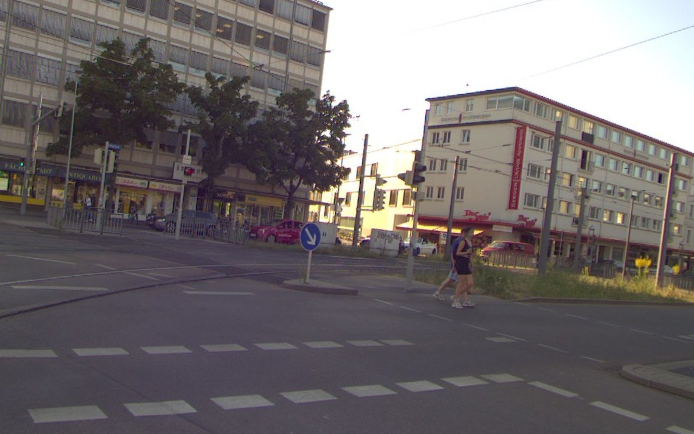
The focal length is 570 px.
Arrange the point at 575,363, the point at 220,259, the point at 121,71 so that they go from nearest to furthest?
the point at 575,363, the point at 220,259, the point at 121,71

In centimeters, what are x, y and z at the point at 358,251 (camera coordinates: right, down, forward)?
(55, 178, 3100)

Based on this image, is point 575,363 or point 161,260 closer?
point 575,363

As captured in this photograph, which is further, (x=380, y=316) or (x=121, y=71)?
(x=121, y=71)

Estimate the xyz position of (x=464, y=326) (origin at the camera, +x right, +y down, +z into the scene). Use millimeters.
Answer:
(2026, 1856, 10483)

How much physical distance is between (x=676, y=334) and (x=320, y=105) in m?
32.7

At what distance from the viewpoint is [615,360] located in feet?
30.7

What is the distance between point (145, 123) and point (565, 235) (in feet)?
150

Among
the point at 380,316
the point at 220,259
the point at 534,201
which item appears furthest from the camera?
the point at 534,201

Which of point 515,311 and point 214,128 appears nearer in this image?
point 515,311

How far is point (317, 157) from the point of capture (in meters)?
41.5

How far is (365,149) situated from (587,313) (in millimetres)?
17897

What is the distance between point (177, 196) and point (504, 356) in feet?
131

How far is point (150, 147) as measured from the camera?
4566 cm

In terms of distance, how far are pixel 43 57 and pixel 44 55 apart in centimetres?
12

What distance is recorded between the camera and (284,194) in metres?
48.9

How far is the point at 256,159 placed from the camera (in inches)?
1506

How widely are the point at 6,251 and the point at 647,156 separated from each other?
76104 mm

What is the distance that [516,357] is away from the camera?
8277mm

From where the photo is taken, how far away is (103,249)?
51.5 ft

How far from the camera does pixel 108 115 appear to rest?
3848cm

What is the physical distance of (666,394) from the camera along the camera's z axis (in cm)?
748

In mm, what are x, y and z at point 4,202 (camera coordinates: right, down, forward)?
(-22044, -930, 34476)
